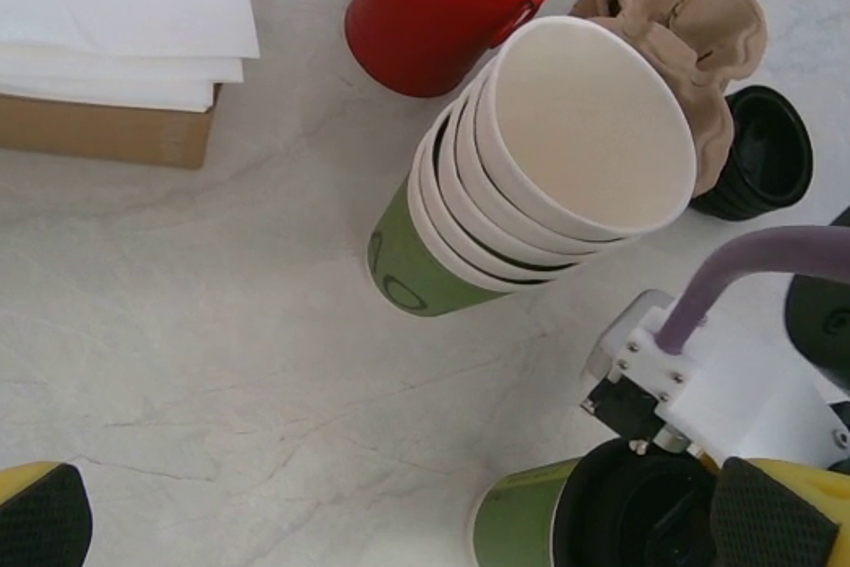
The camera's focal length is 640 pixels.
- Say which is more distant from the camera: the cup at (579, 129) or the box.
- The box.
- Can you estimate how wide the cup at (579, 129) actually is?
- 84 millimeters.
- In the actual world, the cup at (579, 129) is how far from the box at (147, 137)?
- 205 millimeters.
